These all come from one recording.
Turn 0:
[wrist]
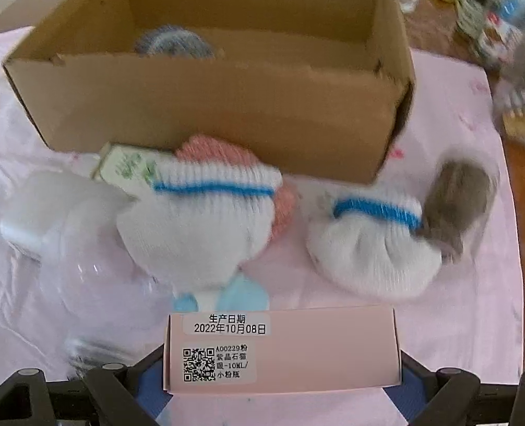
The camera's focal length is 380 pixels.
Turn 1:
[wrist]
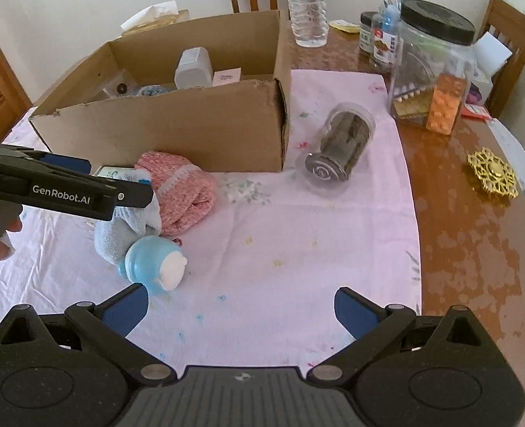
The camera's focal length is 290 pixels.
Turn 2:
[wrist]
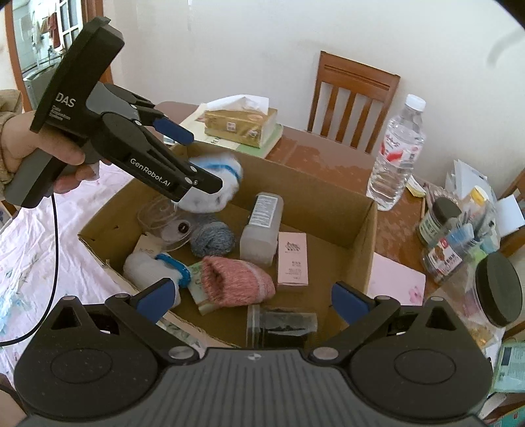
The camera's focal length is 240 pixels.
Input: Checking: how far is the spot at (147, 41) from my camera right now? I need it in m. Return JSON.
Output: {"answer_m": 1.220}
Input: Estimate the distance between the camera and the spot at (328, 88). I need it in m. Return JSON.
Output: {"answer_m": 1.006}
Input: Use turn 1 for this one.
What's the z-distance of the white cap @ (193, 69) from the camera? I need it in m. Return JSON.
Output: {"answer_m": 0.328}
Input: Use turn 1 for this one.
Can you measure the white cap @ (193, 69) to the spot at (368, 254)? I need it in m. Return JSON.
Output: {"answer_m": 0.294}
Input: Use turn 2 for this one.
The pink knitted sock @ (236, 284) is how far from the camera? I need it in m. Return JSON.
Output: {"answer_m": 0.253}
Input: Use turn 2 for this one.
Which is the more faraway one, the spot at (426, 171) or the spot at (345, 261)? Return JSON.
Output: {"answer": "spot at (426, 171)"}
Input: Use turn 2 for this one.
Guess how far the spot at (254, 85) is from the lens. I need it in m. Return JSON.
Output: {"answer_m": 1.209}
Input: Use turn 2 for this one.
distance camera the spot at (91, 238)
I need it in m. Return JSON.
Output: {"answer_m": 0.234}
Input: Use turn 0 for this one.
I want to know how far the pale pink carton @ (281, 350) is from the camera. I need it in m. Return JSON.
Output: {"answer_m": 0.111}
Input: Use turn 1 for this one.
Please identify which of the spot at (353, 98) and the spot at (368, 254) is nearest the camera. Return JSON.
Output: {"answer": "spot at (368, 254)"}
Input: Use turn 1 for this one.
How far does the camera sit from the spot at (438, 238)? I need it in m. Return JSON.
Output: {"answer_m": 0.230}
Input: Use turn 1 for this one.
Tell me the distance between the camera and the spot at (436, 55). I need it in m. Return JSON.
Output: {"answer_m": 0.238}
